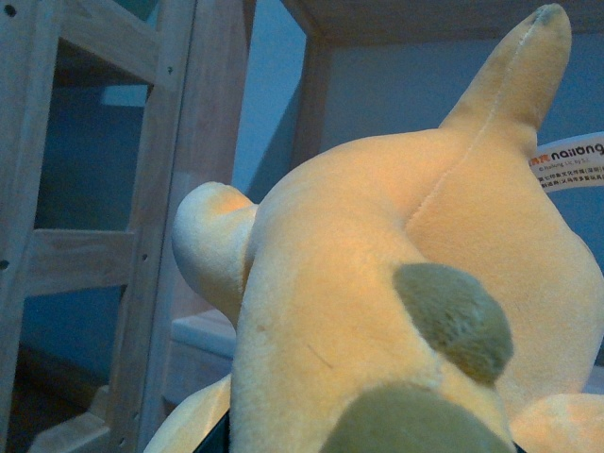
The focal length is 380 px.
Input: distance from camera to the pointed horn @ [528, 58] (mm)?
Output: ~148 millimetres.
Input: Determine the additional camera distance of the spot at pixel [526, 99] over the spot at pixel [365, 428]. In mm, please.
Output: ~88 millimetres.
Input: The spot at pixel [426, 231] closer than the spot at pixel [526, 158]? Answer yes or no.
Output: Yes.
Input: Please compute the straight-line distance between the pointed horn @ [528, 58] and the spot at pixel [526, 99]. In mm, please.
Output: ~16 millimetres.
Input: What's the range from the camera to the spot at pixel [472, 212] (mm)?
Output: ~123 millimetres.
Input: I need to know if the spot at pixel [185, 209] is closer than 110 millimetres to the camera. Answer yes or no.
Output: No.
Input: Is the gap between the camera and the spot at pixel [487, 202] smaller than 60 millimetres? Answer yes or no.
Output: No.
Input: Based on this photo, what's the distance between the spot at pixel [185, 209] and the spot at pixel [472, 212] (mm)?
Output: ~107 millimetres.
